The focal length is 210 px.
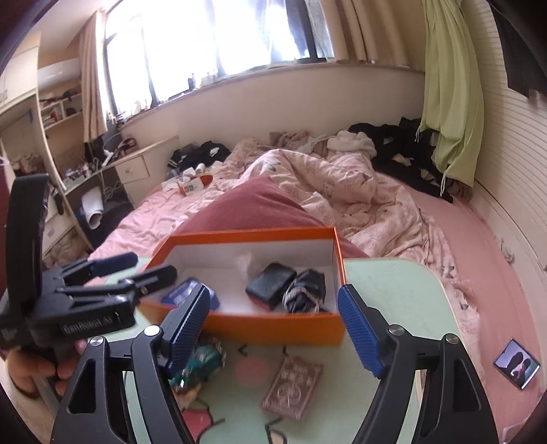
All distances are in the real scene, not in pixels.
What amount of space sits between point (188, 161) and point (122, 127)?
1099 millimetres

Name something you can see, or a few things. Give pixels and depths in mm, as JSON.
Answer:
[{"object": "orange box", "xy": [273, 328], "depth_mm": 180}, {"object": "green trinket", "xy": [201, 361], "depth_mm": 164}, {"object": "green lap table", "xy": [392, 283], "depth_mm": 242}, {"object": "brown card pack", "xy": [292, 387], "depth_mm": 160}, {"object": "black case", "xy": [270, 282], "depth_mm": 252}]

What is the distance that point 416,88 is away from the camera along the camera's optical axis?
76.3 cm

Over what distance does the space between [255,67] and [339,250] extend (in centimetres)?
138.0

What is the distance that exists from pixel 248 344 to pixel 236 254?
0.428 ft

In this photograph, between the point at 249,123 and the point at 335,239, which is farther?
the point at 249,123

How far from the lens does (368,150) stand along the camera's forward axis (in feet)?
2.894

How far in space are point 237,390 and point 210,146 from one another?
147.7cm

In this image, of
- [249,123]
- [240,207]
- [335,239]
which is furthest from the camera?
[249,123]

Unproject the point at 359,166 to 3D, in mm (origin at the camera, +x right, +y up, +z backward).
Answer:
(294, 209, -627)

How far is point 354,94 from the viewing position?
3.081 feet

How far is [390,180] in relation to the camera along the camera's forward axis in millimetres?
708

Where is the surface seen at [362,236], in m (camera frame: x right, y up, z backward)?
(0.247, -0.017, -0.526)

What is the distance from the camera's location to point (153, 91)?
133.3 centimetres

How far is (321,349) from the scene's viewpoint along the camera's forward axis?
0.634 ft

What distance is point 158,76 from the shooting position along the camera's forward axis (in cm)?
124.8

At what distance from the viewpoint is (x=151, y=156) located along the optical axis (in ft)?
4.294

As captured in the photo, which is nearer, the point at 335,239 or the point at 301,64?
the point at 335,239
